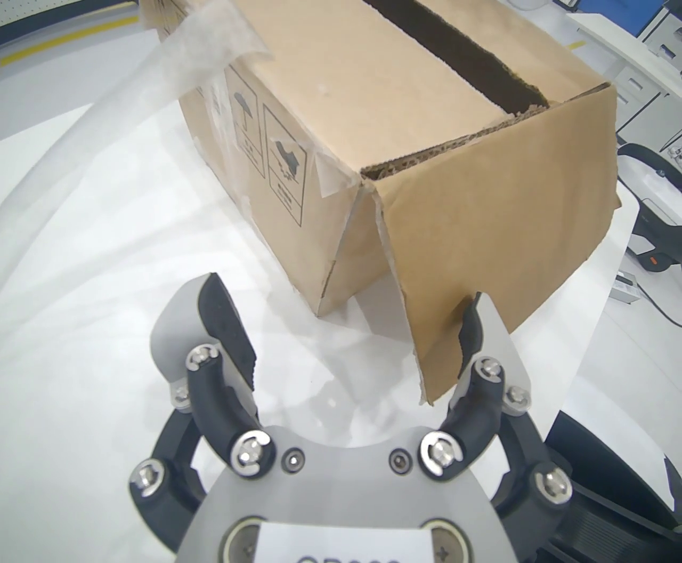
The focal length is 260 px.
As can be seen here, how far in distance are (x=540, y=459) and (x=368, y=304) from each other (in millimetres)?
185

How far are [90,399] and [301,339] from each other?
6.33 inches

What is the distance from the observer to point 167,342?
0.258 ft

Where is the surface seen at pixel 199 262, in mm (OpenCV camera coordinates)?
(-135, -18, 229)

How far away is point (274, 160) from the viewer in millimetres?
125

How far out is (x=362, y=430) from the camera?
0.660 ft

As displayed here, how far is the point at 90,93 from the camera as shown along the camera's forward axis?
40.29 inches

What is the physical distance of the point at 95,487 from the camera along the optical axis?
155 millimetres

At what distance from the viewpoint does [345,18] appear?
13.3 centimetres

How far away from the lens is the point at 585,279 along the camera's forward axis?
31.5 centimetres

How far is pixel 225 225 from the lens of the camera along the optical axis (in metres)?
0.25

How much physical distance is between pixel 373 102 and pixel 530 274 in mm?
145

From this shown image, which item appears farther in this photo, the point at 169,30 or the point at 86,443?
the point at 86,443

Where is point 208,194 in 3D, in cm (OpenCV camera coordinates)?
(-14.3, -9.0, 25.8)

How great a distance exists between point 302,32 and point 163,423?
10.20 inches

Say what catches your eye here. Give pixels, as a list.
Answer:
- clear plastic strip (176, 53)

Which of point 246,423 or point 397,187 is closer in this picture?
point 246,423

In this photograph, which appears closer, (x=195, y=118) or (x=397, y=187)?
(x=397, y=187)
